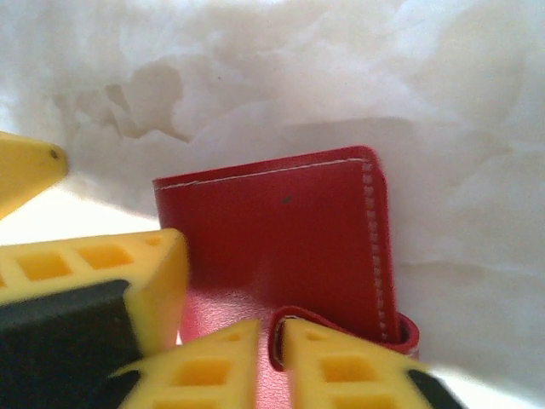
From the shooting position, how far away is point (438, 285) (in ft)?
0.29

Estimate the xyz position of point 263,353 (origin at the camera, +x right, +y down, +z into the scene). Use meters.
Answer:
(-0.003, 0.044, 0.101)

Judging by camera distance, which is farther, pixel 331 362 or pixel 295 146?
pixel 295 146

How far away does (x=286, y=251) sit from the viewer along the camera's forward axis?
90 mm

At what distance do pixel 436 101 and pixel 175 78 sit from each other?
0.08 m

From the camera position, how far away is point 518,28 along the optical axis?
0.07 m

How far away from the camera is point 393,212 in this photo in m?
0.09

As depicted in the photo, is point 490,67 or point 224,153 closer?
point 490,67

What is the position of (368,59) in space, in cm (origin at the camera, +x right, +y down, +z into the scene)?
(2.5, -3.9, 8.6)

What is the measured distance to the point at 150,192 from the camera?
132 millimetres

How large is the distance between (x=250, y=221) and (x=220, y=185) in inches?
0.53

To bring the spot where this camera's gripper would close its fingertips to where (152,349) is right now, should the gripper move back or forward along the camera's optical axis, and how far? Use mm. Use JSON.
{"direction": "back", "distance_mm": 25}

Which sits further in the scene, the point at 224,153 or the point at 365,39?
the point at 224,153

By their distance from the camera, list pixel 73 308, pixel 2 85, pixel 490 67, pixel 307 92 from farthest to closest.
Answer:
pixel 2 85 > pixel 307 92 > pixel 490 67 > pixel 73 308

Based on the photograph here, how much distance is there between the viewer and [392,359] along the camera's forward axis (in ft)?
0.22

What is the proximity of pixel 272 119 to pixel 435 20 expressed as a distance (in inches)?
1.91

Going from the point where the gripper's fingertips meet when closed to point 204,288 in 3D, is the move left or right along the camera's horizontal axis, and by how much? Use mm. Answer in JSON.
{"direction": "left", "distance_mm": 22}

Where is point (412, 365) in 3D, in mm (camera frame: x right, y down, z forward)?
(27, 31, 65)

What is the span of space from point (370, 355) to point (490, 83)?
6.6 centimetres

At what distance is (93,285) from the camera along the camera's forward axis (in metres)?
0.06

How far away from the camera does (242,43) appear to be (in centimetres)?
10.2

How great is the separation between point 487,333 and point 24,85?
0.21 meters

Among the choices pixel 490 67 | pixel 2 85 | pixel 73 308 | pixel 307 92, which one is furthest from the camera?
pixel 2 85

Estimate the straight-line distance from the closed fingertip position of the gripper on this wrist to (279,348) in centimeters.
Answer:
0.6

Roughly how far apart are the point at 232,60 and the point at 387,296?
82mm

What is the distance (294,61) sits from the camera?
0.313ft

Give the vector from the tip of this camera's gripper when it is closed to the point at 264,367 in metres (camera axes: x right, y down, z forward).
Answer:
(-0.003, 0.013, 0.009)
